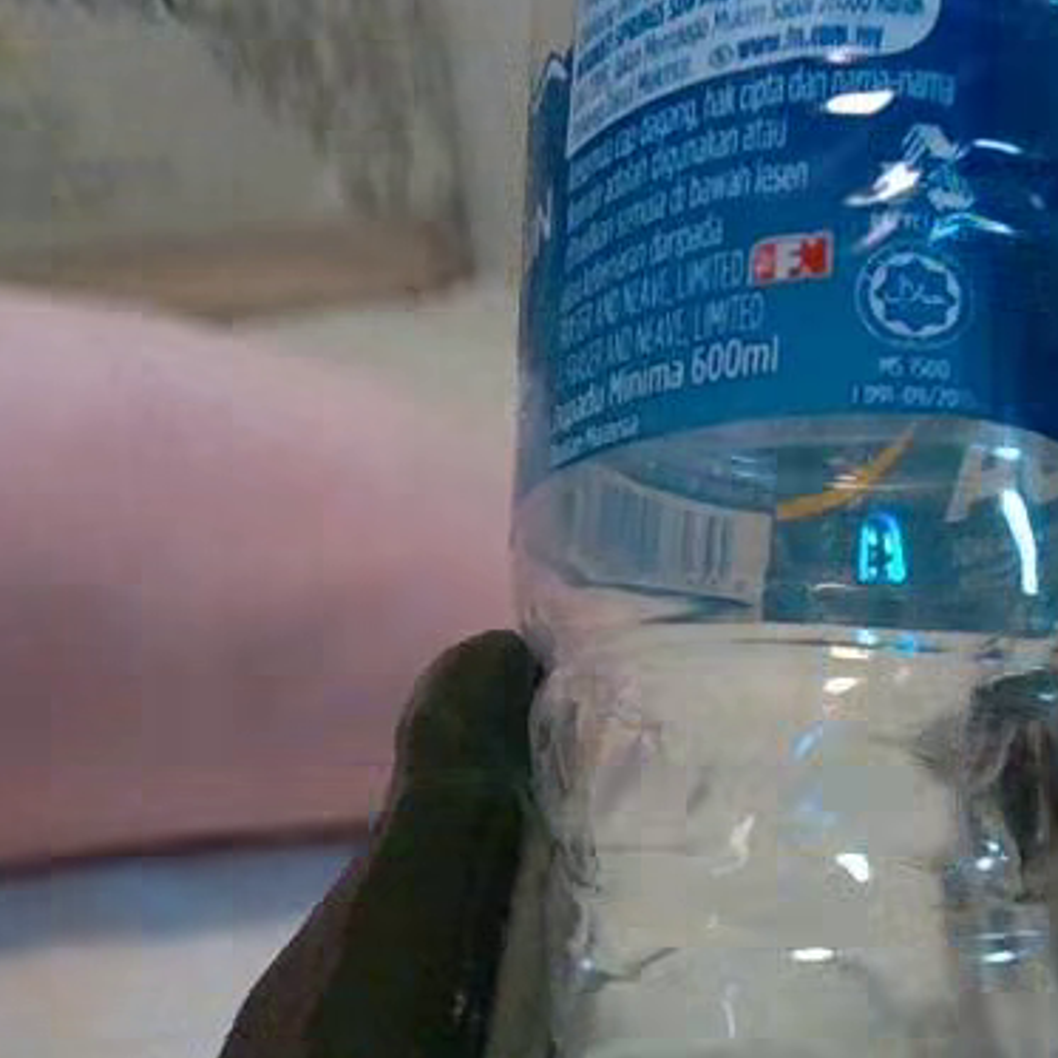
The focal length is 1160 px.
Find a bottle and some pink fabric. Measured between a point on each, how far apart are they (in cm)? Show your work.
Bottle: pixel (866, 202), depth ≈ 7.3 cm
Pink fabric: pixel (123, 574), depth ≈ 27.4 cm
Difference across the image ≈ 14.6 cm
Depth difference = 27.4 − 7.3 = 20.1 cm
Distance = √(difference across the image² + depth difference²) = √(14.6² + 20.1²) = 24.8 cm
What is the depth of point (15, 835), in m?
0.303
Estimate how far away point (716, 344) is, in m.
0.075
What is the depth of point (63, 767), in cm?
28.9
